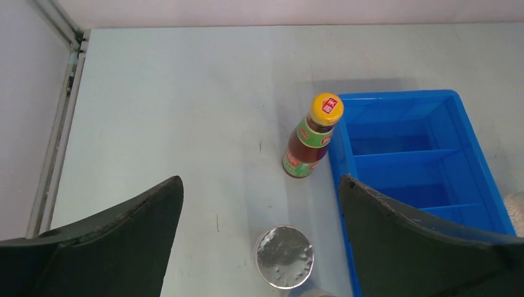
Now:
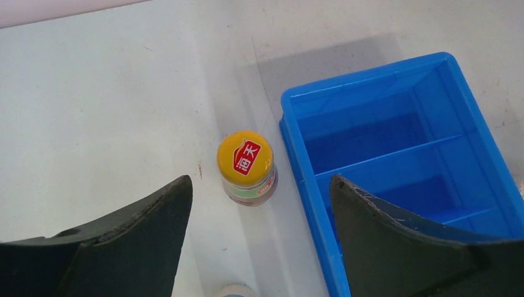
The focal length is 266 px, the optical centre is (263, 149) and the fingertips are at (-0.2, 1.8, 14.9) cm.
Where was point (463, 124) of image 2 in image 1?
[461, 142]
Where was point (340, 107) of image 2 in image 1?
[370, 120]
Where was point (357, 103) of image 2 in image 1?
[384, 119]
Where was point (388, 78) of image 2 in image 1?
[409, 100]
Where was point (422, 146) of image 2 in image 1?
[430, 151]
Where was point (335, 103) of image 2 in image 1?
[368, 114]
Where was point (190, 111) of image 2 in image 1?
[259, 105]
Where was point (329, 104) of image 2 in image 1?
[364, 114]
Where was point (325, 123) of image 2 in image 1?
[358, 130]
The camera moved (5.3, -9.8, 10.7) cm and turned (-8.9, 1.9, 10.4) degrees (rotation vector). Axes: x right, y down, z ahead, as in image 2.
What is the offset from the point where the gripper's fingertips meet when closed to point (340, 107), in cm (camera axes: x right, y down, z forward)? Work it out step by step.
Same point in image 1: (370, 120)
Lens distortion: small
Corrected for the turn = (370, 120) rotated by (8.9, -1.9, -10.4) degrees = (353, 59)
Shift in y = 59 − 107 = -48 px
Pixels from centre = 59 − 149 = -90 px
Depth = (focal length × move down − pixels from centre × move ahead) / shift = (266 × (-9.8) − (-90) × 10.7) / (-48) = (-2606.8 − (-963)) / (-48) = -1643.8 / (-48) = 34.2 cm
Right of the camera = (x − centre x) × depth / focal length = (340 − 263) × 34.2 / 266 = 9.9 cm
Down from the camera = (y − centre y) × depth / focal length = (107 − 149) × 34.2 / 266 = -5.4 cm
From the fingertips = (right, down, depth) − fingertips = (9.9, -5.4, 34.2) − (-0.2, 1.8, 14.9) = (10.1, -7.2, 19.3) cm
Between the fingers? no
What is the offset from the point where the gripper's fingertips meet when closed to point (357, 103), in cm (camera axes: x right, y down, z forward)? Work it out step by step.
Same point in image 1: (384, 119)
Lens distortion: small
Corrected for the turn = (384, 119) rotated by (8.9, -1.9, -10.4) degrees = (366, 56)
Shift in y = 56 − 103 = -47 px
Pixels from centre = 56 − 149 = -93 px
Depth = (focal length × move down − pixels from centre × move ahead) / shift = (266 × (-9.8) − (-93) × 10.7) / (-47) = (-2606.8 − (-995.1)) / (-47) = -1611.7 / (-47) = 34.3 cm
Right of the camera = (x − centre x) × depth / focal length = (357 − 263) × 34.3 / 266 = 12.1 cm
Down from the camera = (y − centre y) × depth / focal length = (103 − 149) × 34.3 / 266 = -5.9 cm
From the fingertips = (right, down, depth) − fingertips = (12.1, -5.9, 34.3) − (-0.2, 1.8, 14.9) = (12.3, -7.7, 19.4) cm
Between the fingers? no
